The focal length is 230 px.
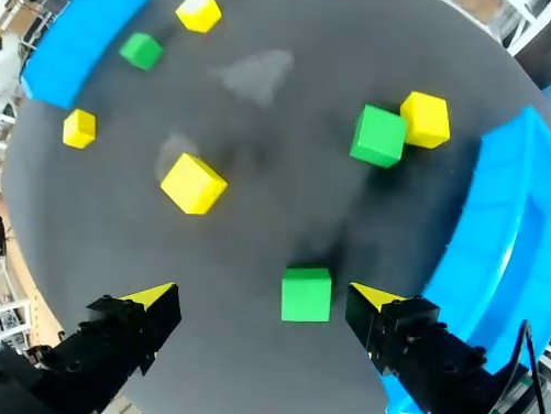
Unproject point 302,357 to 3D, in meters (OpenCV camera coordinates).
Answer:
(0.023, 0.123, 0.161)

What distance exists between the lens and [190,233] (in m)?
0.178

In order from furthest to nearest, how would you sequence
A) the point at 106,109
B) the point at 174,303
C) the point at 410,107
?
the point at 106,109 > the point at 410,107 > the point at 174,303

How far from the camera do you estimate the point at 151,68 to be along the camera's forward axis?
0.628ft

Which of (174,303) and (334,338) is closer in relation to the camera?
(174,303)

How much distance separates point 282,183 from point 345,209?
0.049m

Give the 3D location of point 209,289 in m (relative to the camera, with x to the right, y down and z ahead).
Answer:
(-0.053, 0.066, 0.174)

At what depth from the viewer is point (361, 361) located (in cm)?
15.3

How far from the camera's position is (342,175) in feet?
0.524

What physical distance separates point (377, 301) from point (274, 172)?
11.5 centimetres

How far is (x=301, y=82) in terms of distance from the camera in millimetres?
166

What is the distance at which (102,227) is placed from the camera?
196 mm

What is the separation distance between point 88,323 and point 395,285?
183 mm

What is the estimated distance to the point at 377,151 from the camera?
0.130 m

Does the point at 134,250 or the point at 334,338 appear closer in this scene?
the point at 334,338

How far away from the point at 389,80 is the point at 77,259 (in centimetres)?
38.2

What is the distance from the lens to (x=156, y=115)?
0.614ft

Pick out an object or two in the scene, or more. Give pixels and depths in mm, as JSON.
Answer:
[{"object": "yellow cube", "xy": [426, 119], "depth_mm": 124}]
